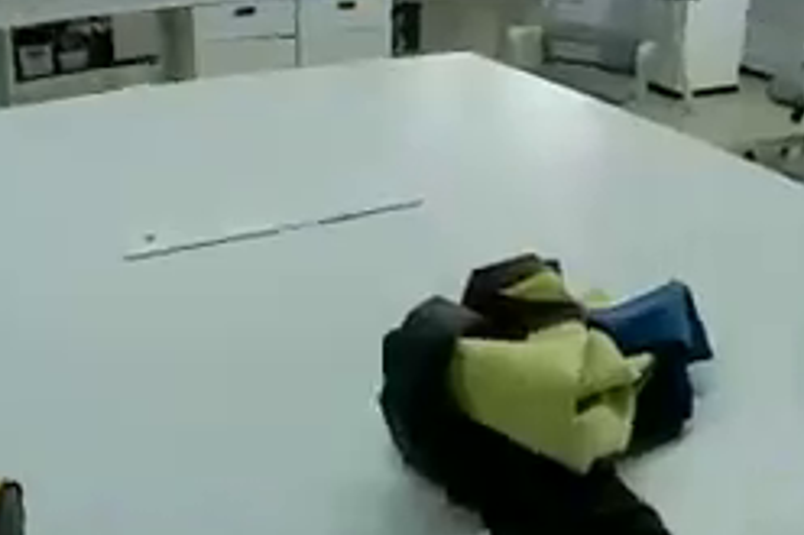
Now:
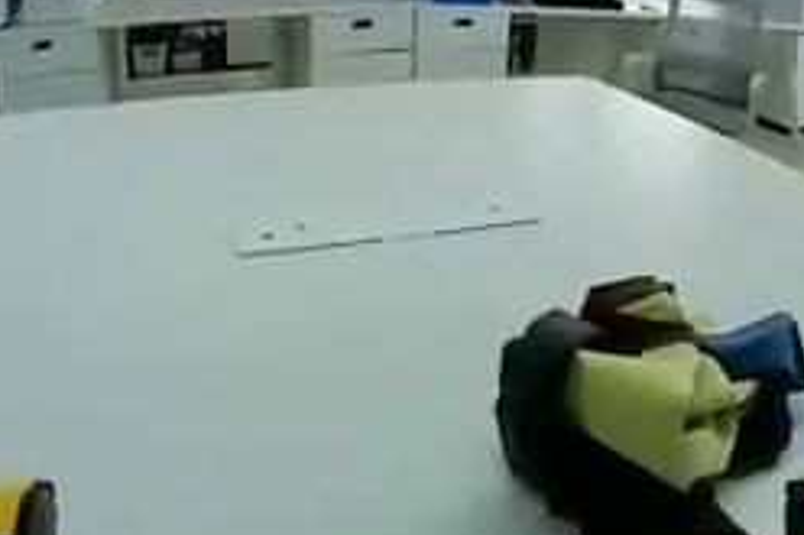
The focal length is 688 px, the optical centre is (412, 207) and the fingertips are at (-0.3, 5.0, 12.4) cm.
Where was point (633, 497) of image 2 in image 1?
[532, 481]
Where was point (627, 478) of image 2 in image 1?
[523, 462]
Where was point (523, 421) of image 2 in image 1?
[410, 411]
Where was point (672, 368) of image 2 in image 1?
[559, 348]
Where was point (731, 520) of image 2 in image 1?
[636, 497]
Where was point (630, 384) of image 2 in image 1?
[515, 368]
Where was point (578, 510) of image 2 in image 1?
[478, 498]
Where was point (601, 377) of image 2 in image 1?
[485, 363]
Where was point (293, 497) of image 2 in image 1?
[199, 498]
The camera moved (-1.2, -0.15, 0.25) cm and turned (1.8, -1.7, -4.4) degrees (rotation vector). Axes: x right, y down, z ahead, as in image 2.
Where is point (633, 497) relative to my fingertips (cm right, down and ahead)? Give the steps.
In image 1: (532, 481)
Lens distortion: too large to triangulate
Depth ~ 31.4 cm
Right of the camera ~ 11.2 cm
Down from the camera ~ 14.7 cm
Offset = (right, down, depth) - fingertips = (11.2, 14.7, 31.4) - (-0.3, 5.0, 12.4) = (11.5, 9.7, 19.0) cm
Between the fingers? no
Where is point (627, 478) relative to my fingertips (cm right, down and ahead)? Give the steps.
In image 1: (523, 462)
Lens distortion: too large to triangulate
Depth ~ 31.8 cm
Right of the camera ~ 10.9 cm
Down from the camera ~ 13.8 cm
Offset = (right, down, depth) - fingertips = (10.9, 13.8, 31.8) - (-0.3, 5.0, 12.4) = (11.2, 8.8, 19.4) cm
Between the fingers? no
